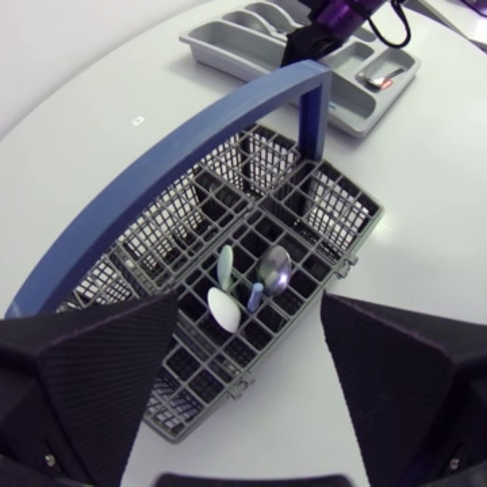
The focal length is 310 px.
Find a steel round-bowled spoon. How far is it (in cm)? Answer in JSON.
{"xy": [275, 263], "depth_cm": 17.5}
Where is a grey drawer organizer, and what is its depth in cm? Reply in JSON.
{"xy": [236, 42], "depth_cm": 49.2}
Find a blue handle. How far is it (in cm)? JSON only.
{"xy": [299, 80], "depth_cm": 14.2}
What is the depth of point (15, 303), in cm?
9.3
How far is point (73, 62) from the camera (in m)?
0.51
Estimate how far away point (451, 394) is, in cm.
4.0
